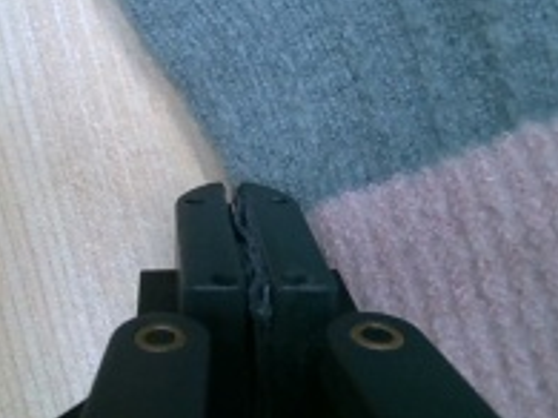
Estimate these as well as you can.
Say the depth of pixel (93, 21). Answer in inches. 4.8 in
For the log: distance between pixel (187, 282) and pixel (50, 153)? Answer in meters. 0.060 m
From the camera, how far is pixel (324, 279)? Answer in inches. 3.0 in
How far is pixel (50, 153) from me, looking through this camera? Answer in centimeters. 11.9 cm
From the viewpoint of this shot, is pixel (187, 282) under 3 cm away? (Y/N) N
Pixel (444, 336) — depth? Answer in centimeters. 9.2 cm
